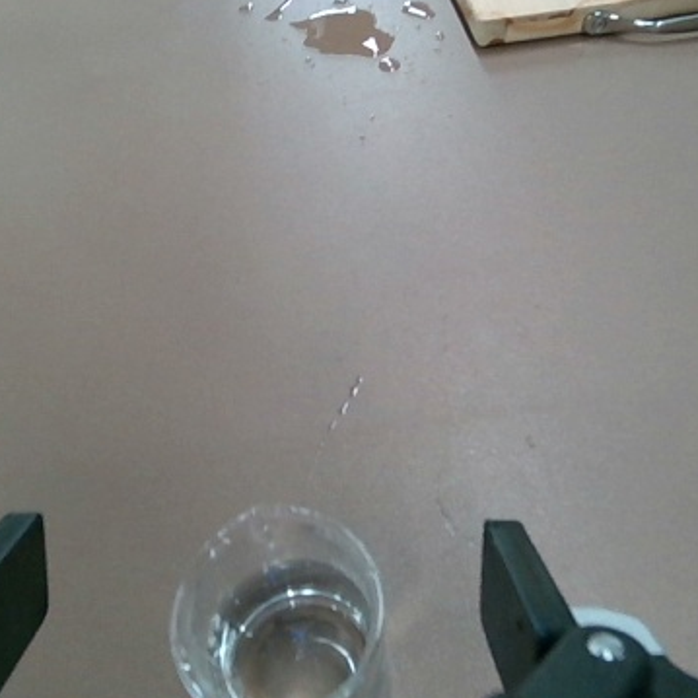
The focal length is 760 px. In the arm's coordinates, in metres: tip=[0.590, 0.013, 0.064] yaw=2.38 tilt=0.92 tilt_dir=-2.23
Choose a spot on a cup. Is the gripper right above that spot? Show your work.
Cup: at (279, 609)
Where the gripper would land: (316, 650)
Error right in the picture ≈ -0.011 m
Error up in the picture ≈ 0.012 m
Picture right, in the arm's axes = (cos(yaw), sin(yaw)) = (cos(2.38), sin(2.38)) = (-0.724, 0.690)
Picture up, in the arm's axes = (-sin(yaw), cos(yaw)) = (-0.690, -0.724)
Move = error right × picture right + error up × picture up = -0.011 × (-0.724, 0.690) + 0.012 × (-0.690, -0.724) = (0.000, -0.016) m
Goal = tip + move = (0.590, 0.013) + (0.000, -0.016) = (0.590, -0.003) m
Length of the move = √(0.000² + (-0.016)²) = 0.016 m
Lined up (within 0.02 m)? 0.016 < 0.02, so yes
